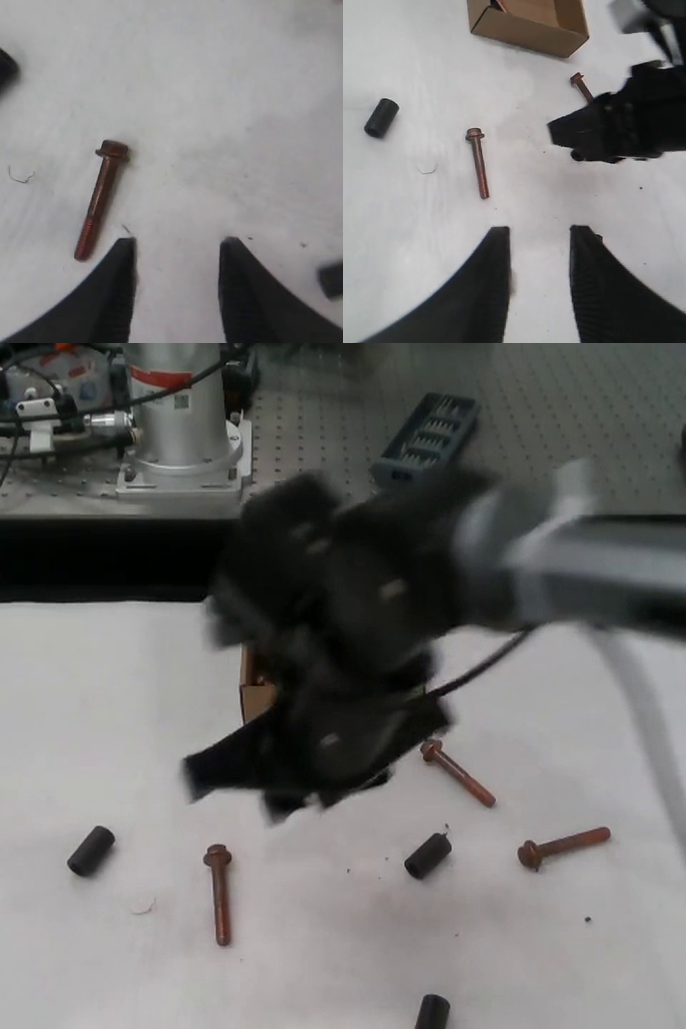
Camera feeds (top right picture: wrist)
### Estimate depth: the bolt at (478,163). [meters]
Approximately 0.365 meters

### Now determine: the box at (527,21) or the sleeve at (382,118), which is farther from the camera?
The box

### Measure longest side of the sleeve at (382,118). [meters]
Approximately 0.039 meters

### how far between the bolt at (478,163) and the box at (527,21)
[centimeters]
Approximately 18.9 centimeters

